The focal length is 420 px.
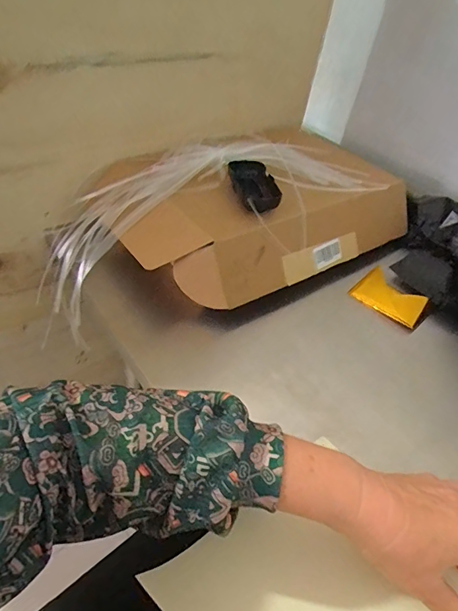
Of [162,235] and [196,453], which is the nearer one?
[196,453]

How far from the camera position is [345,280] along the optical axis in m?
0.604

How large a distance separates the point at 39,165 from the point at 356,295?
0.467 m

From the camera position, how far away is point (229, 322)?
0.546m

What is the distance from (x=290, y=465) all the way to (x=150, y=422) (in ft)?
0.318

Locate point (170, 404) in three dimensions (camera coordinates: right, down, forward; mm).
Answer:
(-41, 70, 298)

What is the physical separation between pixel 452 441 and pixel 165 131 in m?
0.562

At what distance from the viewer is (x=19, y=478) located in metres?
0.242

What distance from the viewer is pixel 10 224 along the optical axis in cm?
59.3

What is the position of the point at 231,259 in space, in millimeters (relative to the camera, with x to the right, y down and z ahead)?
(3, -54, 495)

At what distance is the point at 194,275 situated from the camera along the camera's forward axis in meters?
0.490

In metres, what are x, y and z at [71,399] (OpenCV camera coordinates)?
(-0.106, 0.063, 0.283)

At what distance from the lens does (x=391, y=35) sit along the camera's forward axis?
0.699m

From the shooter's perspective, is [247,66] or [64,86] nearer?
[64,86]

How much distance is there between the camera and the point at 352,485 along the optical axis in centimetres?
27.9

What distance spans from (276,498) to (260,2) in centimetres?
64.7

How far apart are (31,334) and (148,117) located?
0.416 meters

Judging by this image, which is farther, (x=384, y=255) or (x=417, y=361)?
(x=384, y=255)

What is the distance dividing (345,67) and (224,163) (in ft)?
1.271

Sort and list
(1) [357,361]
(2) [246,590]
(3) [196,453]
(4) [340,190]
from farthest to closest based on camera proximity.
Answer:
(4) [340,190], (1) [357,361], (2) [246,590], (3) [196,453]

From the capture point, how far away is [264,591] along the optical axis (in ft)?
1.017

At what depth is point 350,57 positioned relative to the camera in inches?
30.21

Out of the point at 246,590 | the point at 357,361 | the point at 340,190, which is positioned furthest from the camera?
the point at 340,190
